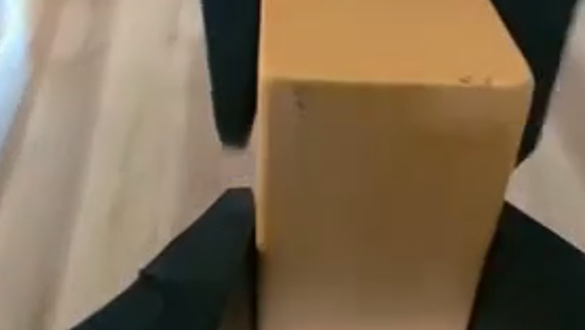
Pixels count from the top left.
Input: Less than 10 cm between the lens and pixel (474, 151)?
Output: Yes
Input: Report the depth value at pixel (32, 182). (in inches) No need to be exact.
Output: From the viewpoint of this photo, pixel (32, 182) is 16 in away.
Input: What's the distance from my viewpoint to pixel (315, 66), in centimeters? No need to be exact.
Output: The distance from the camera to pixel (315, 66) is 7 cm.
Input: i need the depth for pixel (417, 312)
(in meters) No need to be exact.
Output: Seen from the camera, pixel (417, 312) lies at a depth of 0.09 m.
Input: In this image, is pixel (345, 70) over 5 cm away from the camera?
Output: Yes
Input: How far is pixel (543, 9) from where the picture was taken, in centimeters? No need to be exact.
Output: The z-distance from the camera to pixel (543, 9) is 12 cm.
